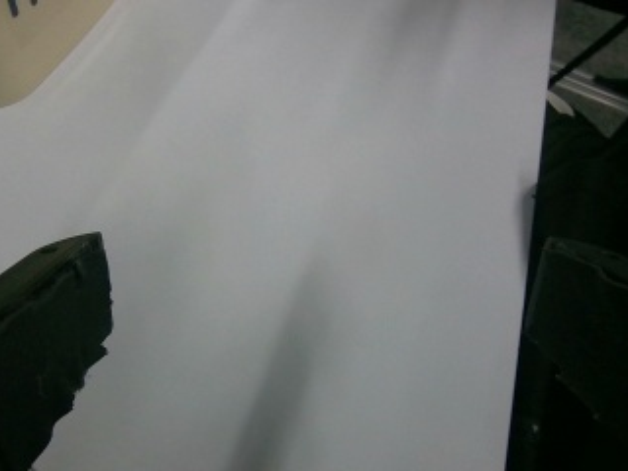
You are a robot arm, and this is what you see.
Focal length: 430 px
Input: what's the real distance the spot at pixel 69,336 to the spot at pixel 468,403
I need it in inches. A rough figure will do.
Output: 7 inches
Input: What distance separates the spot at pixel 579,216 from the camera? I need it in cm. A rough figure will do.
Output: It's about 25 centimeters away.
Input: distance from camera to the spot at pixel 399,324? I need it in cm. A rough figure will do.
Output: That's 21 centimeters.
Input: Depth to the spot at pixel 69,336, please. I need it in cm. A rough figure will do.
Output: I'd estimate 7 centimeters.
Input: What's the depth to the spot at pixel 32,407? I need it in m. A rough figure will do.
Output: That's 0.06 meters.
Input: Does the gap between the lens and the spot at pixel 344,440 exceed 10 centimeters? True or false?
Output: True.
